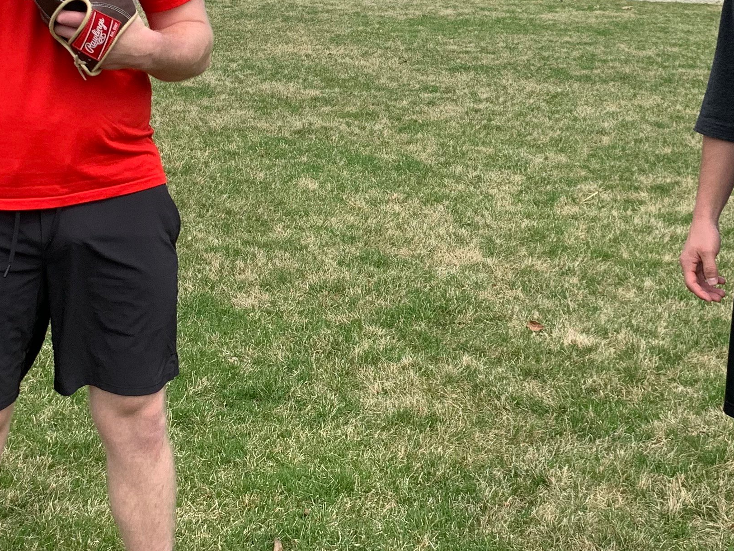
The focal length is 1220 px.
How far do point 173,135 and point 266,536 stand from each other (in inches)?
200

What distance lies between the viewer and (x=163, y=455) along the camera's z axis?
2765 mm

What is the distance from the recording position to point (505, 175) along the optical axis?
7.06 meters

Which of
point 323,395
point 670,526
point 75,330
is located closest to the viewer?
point 75,330

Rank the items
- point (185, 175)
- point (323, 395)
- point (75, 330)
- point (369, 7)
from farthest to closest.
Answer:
point (369, 7), point (185, 175), point (323, 395), point (75, 330)

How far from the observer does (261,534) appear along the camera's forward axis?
11.2 feet

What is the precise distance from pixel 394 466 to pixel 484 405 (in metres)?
0.54

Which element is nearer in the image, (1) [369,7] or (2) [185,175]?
(2) [185,175]

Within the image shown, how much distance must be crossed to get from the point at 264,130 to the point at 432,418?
4.58 m

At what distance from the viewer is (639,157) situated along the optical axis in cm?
744

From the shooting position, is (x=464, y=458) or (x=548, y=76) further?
(x=548, y=76)

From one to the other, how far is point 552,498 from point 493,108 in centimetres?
565

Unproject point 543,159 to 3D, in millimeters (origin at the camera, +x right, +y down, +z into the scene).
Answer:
(1081, -708, 7402)

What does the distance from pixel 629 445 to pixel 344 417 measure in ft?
3.07

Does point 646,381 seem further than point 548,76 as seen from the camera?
No

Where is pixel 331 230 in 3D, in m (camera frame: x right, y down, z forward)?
(-0.17, -0.23, 6.11)

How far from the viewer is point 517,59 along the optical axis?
11.1 m

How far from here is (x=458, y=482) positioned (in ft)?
12.1

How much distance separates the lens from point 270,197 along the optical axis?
6.71 m

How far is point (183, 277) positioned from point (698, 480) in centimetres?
256

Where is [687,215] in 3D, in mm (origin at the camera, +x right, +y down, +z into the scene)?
(1664, -310, 6234)

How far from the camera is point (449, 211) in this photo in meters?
6.38

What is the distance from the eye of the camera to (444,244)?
587 centimetres
